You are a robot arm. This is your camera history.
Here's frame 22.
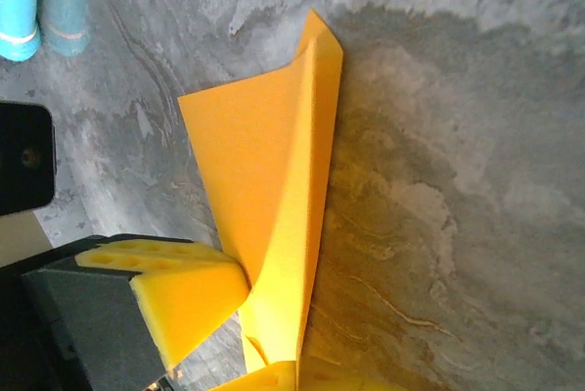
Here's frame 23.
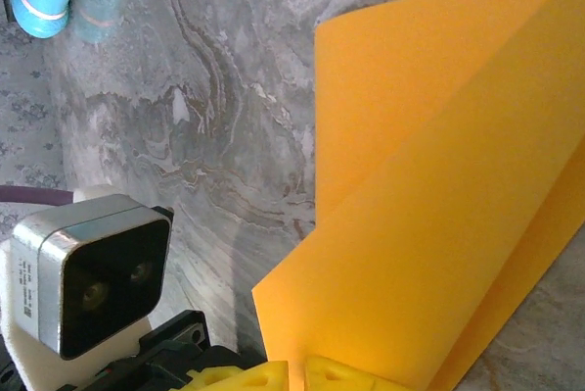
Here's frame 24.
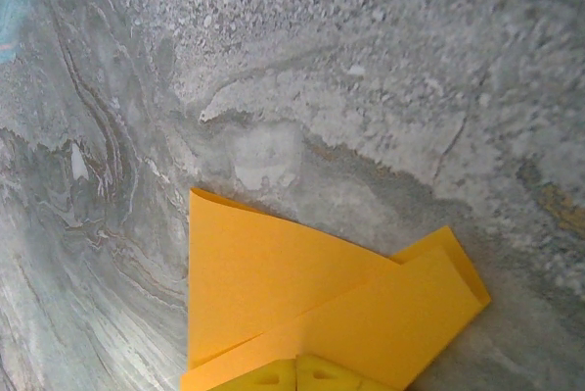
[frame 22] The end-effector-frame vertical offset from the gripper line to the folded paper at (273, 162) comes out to 0.045 metres up.
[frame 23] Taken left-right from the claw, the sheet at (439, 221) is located 0.028 metres to the right.
